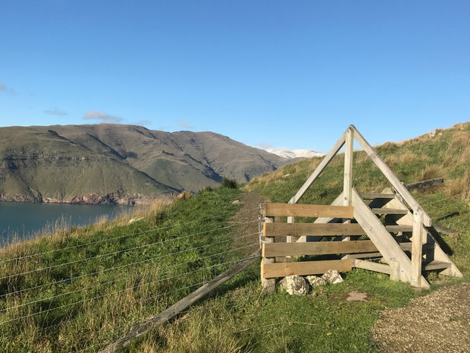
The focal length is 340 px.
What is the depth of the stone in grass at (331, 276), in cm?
627.0
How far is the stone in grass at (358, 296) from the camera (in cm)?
553.5
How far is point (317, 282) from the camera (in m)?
6.160
